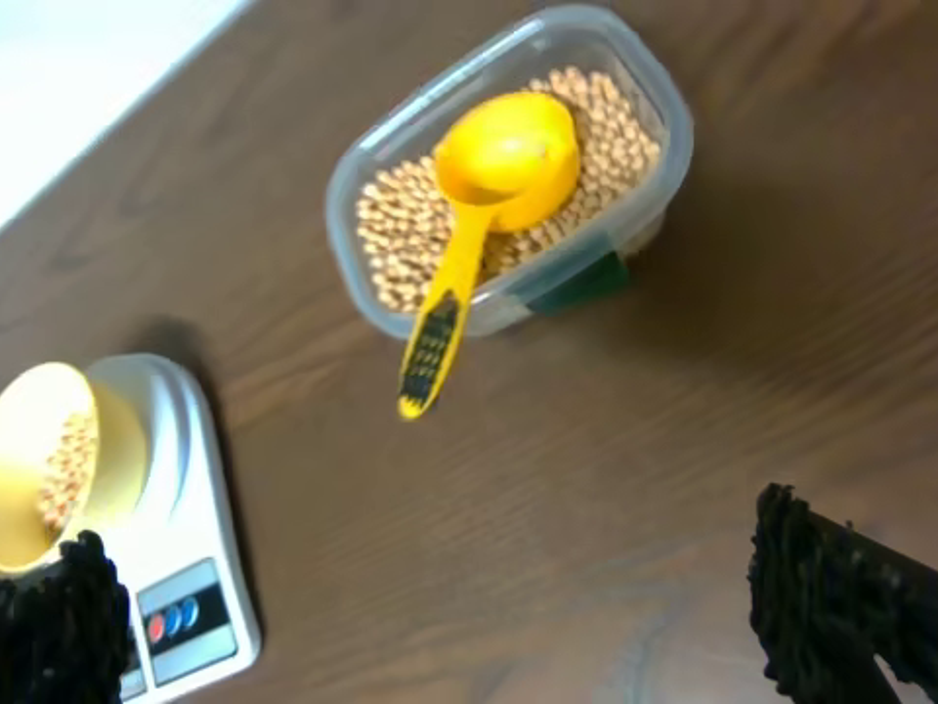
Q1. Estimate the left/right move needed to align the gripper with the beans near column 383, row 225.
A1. I'd say 0.7 inches to the left.

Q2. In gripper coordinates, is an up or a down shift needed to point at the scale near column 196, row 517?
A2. You'd move down.

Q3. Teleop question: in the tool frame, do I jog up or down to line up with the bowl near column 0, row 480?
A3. Shift down.

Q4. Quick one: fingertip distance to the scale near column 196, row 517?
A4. It's 12.2 inches.

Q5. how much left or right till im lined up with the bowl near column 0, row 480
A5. 10.3 inches to the left, approximately.

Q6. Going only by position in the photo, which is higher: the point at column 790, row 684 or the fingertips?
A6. In the photo, the fingertips appear higher than the point at column 790, row 684.

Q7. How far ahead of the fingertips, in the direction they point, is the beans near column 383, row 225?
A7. The beans near column 383, row 225: 9.4 inches.

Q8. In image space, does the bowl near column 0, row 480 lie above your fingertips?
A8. Yes.

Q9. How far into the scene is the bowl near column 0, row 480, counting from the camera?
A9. Somewhere near 15.6 inches.

